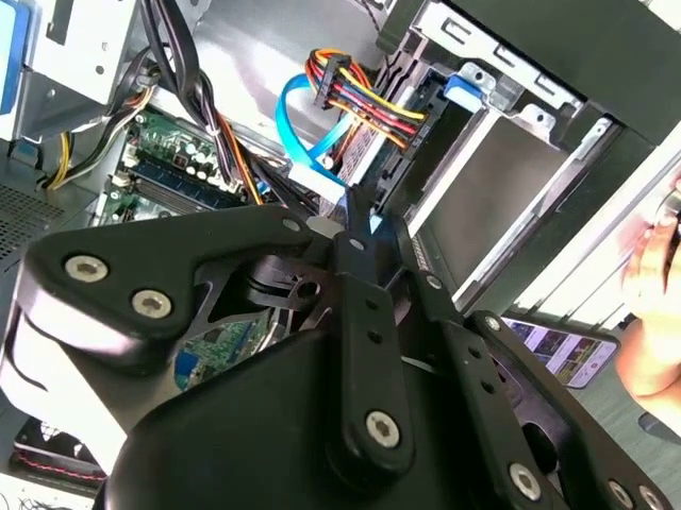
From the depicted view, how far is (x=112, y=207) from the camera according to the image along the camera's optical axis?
36.2 cm

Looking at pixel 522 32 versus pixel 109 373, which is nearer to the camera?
pixel 109 373

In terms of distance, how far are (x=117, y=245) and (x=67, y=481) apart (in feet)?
1.092

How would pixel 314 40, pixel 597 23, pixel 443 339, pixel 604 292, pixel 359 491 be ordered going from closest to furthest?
pixel 359 491 < pixel 443 339 < pixel 597 23 < pixel 314 40 < pixel 604 292

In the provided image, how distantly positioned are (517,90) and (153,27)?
0.179m

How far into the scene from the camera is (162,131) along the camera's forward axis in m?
0.332

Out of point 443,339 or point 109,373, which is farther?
point 443,339

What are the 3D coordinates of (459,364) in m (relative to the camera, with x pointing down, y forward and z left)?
(0.024, 0.088, -0.025)

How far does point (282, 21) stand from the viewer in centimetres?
30.9

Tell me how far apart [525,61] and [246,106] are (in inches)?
9.08

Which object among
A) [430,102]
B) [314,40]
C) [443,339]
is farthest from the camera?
[314,40]

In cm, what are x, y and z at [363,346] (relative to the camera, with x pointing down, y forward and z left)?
(1.8, 7.8, -0.4)

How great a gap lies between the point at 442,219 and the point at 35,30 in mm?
274

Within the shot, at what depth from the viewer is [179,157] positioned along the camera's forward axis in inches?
13.22

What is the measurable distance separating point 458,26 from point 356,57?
17.5 cm

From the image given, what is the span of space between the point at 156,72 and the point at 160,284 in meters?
0.267

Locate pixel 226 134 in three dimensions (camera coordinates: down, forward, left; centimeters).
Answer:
(-7.9, 28.0, 7.5)

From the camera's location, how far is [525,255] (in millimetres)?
208

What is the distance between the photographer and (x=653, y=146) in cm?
18.2

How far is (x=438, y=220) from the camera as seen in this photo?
1.130 feet

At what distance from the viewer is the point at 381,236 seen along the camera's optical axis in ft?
0.502

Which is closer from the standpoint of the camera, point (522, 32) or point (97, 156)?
point (522, 32)

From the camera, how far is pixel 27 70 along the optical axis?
0.177 metres
